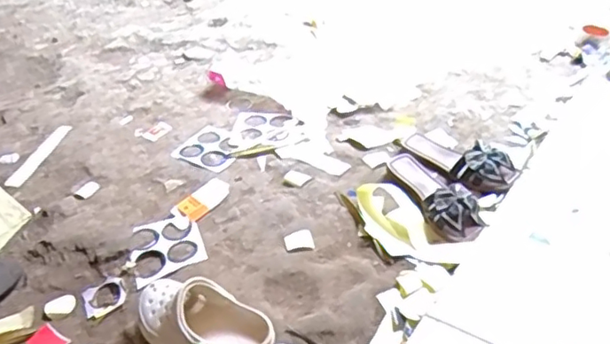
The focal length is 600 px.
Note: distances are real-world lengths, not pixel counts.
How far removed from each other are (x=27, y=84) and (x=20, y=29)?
37.9cm

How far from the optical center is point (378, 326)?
919 mm

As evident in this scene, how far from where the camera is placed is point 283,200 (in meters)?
1.170

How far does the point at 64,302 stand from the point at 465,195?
0.739m

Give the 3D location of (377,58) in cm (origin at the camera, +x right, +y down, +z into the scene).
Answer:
(18.9, -29.8, 156.8)

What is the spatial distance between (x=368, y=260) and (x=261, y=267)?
0.184 m

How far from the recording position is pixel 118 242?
1.129 m

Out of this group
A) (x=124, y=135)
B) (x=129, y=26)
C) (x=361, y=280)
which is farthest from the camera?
(x=129, y=26)

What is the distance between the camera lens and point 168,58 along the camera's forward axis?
168.4cm

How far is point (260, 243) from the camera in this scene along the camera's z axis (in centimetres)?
109.5

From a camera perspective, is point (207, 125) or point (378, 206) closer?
point (378, 206)

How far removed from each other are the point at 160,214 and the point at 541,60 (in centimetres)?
99.0

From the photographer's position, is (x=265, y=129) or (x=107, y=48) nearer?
(x=265, y=129)

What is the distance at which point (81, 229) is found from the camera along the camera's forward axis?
1.155 meters

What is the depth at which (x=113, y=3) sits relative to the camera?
1.999m

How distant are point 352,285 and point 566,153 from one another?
0.460 meters

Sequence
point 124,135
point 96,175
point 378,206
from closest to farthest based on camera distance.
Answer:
point 378,206, point 96,175, point 124,135

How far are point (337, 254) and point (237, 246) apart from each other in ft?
0.615

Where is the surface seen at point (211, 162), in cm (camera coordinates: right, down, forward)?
(-20.2, -2.0, 130.2)

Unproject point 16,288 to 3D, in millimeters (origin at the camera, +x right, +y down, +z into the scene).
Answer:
(-522, 211, 1093)

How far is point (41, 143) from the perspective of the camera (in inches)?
54.48

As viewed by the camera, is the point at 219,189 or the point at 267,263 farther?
the point at 219,189

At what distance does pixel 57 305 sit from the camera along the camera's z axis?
42.01 inches
